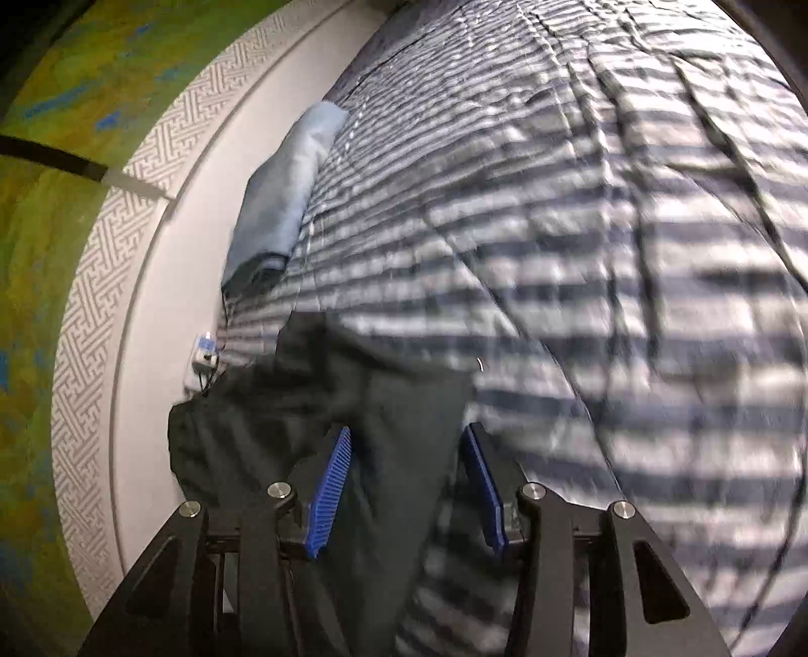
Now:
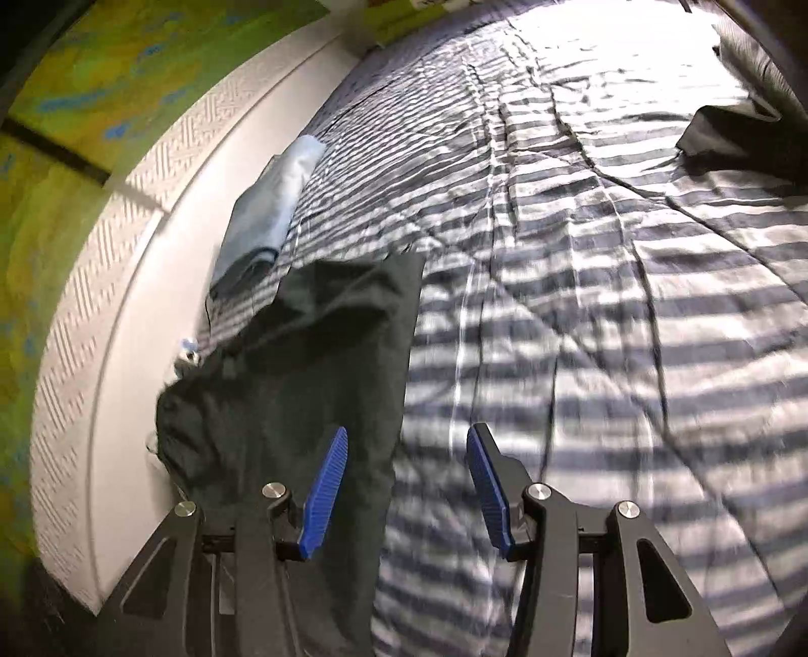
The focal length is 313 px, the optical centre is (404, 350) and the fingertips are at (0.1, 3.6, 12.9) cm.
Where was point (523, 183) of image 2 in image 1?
[670, 241]
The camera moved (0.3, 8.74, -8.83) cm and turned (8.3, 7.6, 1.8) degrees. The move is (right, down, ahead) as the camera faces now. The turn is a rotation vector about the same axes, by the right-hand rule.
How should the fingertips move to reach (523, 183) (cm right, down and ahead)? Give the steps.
Match in image 1: (670, 241)
Lens distortion: too large to triangulate
Depth ≈ 18.7 cm
Right of the camera ≈ 8.5 cm
Down from the camera ≈ -11.9 cm
From the fingertips = (right, down, depth) - fingertips = (8.5, -11.9, 18.7) - (0.1, 3.6, 12.9) = (8.4, -15.5, 5.8) cm
Between the fingers? no
